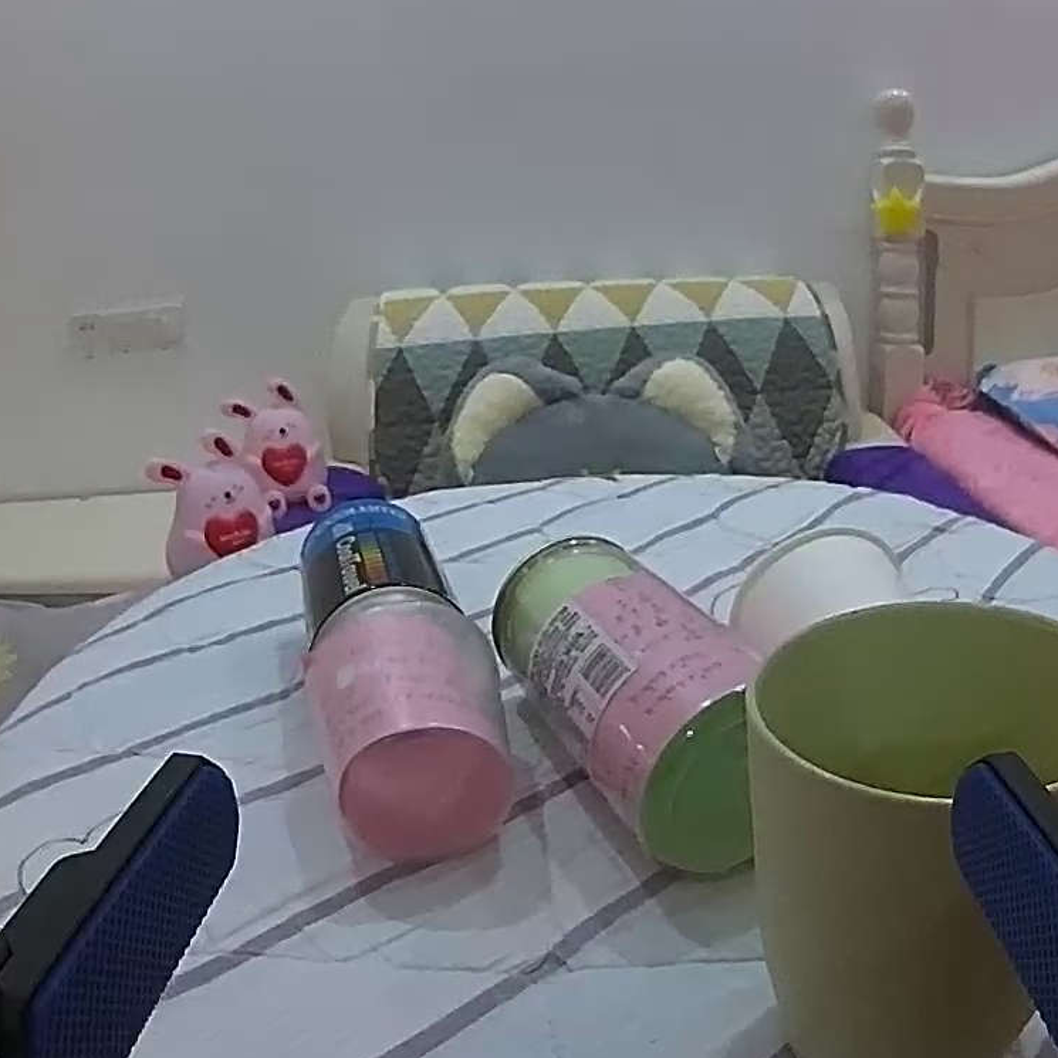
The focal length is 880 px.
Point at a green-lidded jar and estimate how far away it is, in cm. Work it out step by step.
Position in the image: (635, 675)
Edge pixels: (584, 751), (732, 634)
Size in the image = √((732 − 584)² + (751 − 634)²) = 189 px
Physical size ≈ 5.6 cm
Depth = focal length × physical size ÷ size in the image = 880 × 5.6 ÷ 189 = 26.1 cm
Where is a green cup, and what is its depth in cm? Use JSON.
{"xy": [895, 989], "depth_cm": 13.9}
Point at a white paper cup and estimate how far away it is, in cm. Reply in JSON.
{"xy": [824, 571], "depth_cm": 29.7}
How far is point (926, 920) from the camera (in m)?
0.13
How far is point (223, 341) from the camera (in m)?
1.36
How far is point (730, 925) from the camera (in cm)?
22.4
